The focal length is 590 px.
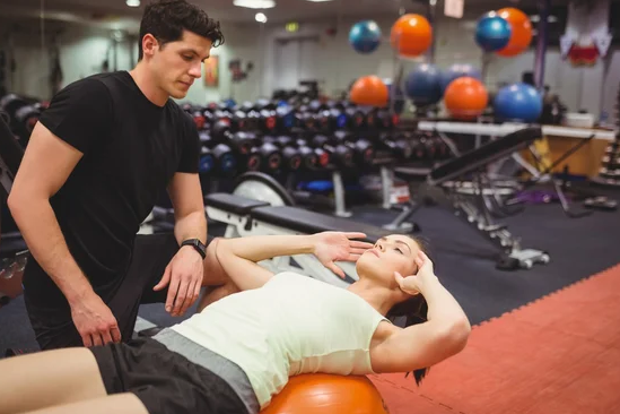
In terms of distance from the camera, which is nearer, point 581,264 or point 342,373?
point 342,373

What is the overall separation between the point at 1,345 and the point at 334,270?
1.67 m

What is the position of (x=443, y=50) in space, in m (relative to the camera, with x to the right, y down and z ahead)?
(2.51, -2.94, 11.10)

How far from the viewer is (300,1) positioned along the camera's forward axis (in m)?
8.47

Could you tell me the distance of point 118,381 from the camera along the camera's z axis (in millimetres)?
1164

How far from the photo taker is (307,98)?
6.42m

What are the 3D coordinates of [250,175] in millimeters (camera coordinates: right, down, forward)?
(-394, -204, 3868)

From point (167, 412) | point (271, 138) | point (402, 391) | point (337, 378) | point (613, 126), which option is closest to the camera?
point (167, 412)

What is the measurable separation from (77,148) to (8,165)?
861 mm

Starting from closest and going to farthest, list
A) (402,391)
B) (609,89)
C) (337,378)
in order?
(337,378)
(402,391)
(609,89)

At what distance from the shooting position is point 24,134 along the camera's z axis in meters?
3.85

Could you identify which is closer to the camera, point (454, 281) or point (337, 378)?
point (337, 378)

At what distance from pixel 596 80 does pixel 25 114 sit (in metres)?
9.22

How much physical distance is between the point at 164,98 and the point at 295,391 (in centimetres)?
83

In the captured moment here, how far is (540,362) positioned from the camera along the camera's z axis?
2.40m

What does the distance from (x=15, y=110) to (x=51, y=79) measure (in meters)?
1.72

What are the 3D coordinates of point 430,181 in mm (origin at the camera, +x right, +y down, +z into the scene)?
(859, -181, 4188)

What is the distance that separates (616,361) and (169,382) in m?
2.02

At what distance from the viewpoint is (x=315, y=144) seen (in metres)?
5.44

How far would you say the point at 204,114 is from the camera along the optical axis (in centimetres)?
492

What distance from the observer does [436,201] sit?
13.9 feet

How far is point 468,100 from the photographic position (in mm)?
5891

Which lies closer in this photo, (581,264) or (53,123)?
(53,123)
